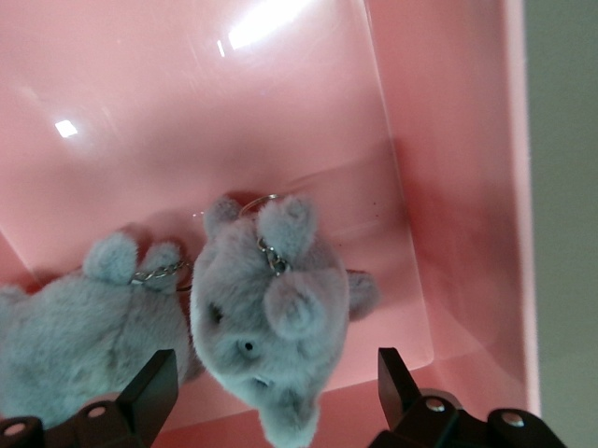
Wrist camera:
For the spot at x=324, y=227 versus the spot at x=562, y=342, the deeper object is the spot at x=562, y=342.
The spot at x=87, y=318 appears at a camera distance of 6.4 inches.
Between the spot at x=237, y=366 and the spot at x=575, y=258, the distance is 8.3 inches.
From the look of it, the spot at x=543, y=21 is 6.5 inches from the camera.
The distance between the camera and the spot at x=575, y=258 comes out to 8.6 inches.
